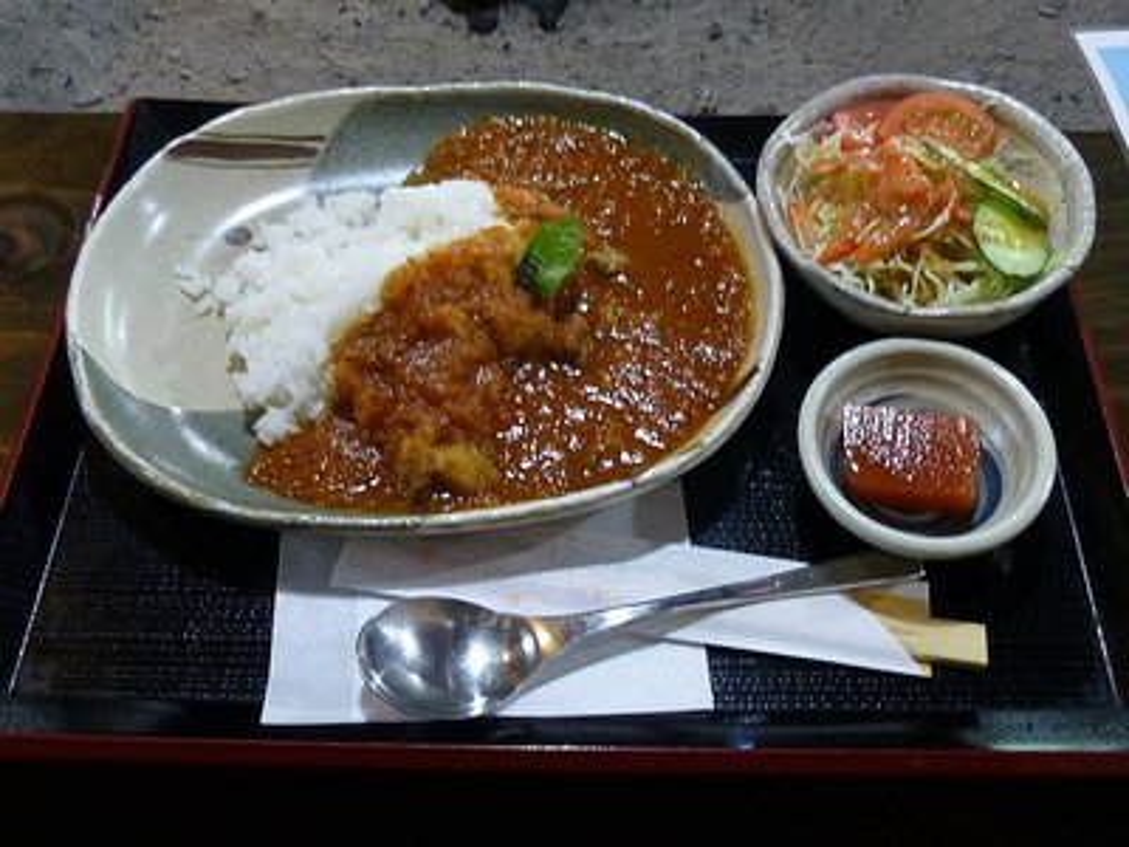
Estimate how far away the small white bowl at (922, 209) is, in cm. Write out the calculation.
Edges: (758, 203), (1096, 203)
Actual size ≈ 14.1 cm
Size in the image = 1096 - 758 = 338 px
Focal length ≈ 820 px
Distance from the camera = focal length × actual size / size in the image = 820 × 14.1 / 338 = 34.2 cm
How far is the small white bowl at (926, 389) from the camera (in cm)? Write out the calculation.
Edges: (797, 448), (1057, 448)
Actual size ≈ 9.6 cm
Size in the image = 1057 - 797 = 260 px
Distance from the camera = focal length × actual size / size in the image = 820 × 9.6 / 260 = 30.3 cm
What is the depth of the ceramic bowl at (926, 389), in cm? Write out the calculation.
Edges: (797, 448), (1057, 448)
Actual size ≈ 9.6 cm
Size in the image = 1057 - 797 = 260 px
Distance from the camera = focal length × actual size / size in the image = 820 × 9.6 / 260 = 30.3 cm
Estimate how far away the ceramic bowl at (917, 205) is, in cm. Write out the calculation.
Edges: (758, 205), (1095, 205)
Actual size ≈ 14.0 cm
Size in the image = 1095 - 758 = 337 px
Distance from the camera = focal length × actual size / size in the image = 820 × 14.0 / 337 = 34.1 cm
